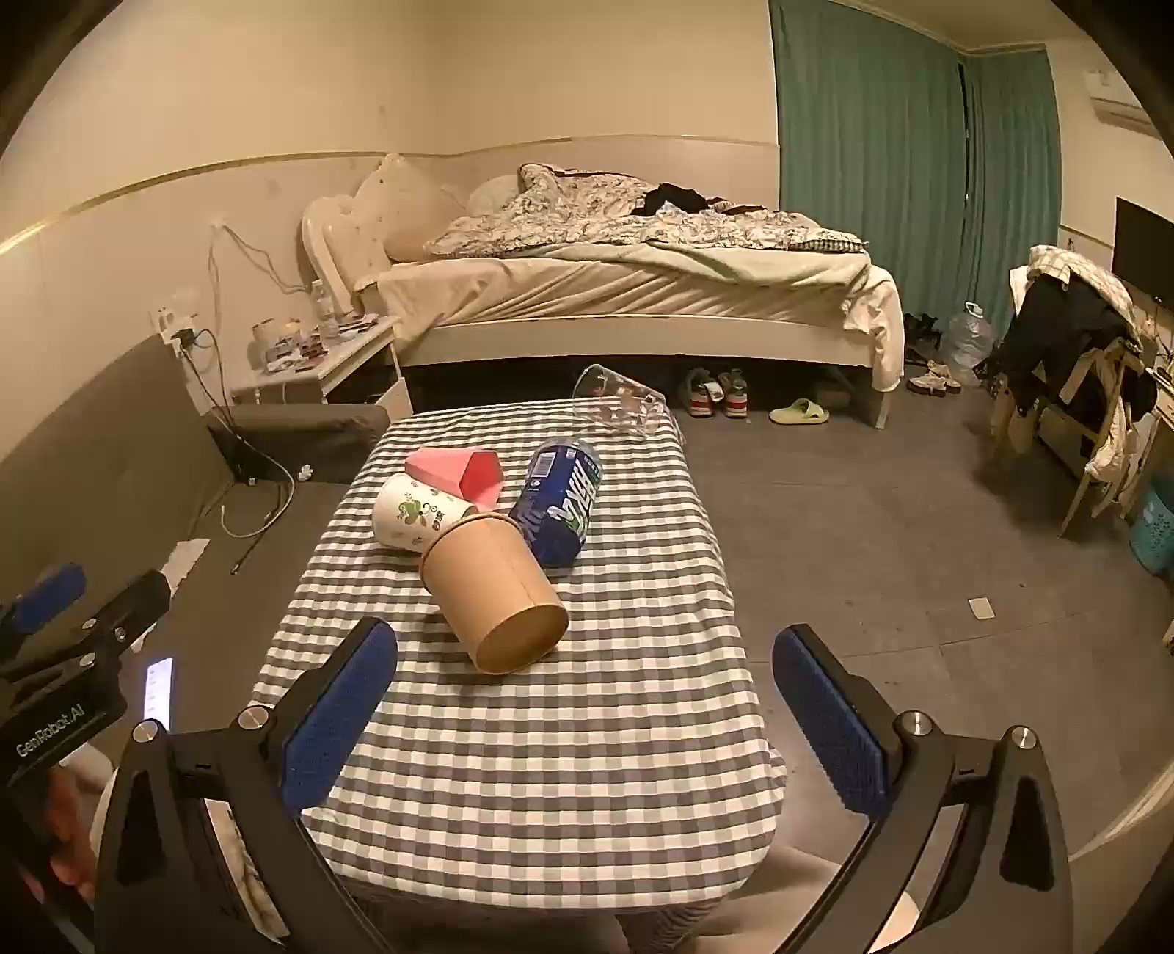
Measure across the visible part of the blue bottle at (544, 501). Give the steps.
Actual size ≈ 5.9 cm
Endpoints: (520, 495), (590, 513)
Size in the image = √((590 - 520)² + (513 - 495)²) = 72 px
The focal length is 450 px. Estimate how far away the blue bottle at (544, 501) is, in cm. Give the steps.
Depth = focal length · actual size / size in the image = 450 · 5.9 / 72 = 36.9 cm
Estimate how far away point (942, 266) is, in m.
2.226
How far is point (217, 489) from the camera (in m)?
0.850
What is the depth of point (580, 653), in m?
0.318
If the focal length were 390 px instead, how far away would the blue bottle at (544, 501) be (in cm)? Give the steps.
Depth = focal length · actual size / size in the image = 390 · 5.9 / 72 = 32.0 cm
